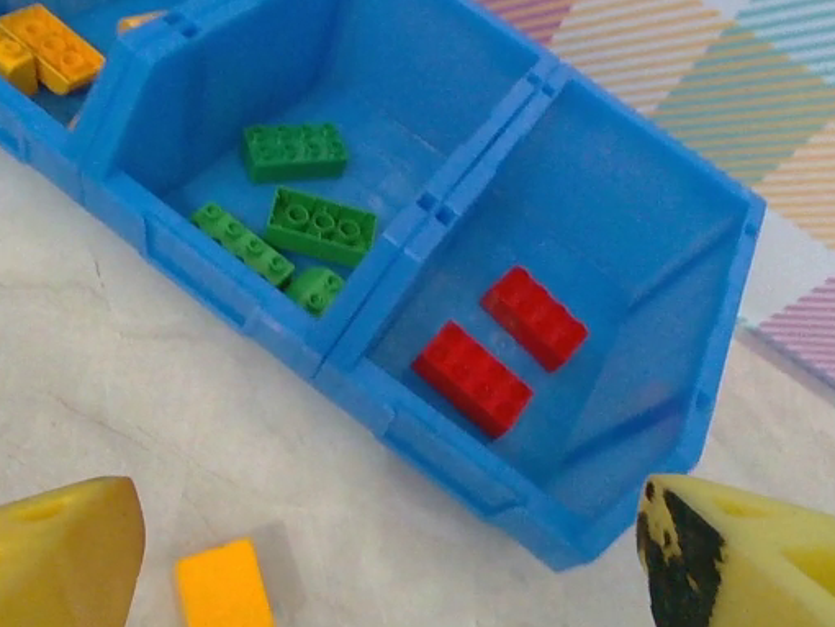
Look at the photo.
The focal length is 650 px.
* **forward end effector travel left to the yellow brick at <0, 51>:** 0.316 meters.
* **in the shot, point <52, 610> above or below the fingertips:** Below.
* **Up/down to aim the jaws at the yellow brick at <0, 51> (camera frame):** Up.
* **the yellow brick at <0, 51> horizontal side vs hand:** Left.
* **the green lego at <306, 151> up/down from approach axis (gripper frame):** 0.043 meters down.
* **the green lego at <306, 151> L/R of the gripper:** Left.
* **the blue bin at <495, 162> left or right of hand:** Right.
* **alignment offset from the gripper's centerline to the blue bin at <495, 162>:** 0.056 meters right and 0.024 meters down.
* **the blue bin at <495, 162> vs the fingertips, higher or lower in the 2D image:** Higher.
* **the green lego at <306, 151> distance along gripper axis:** 0.336 meters.
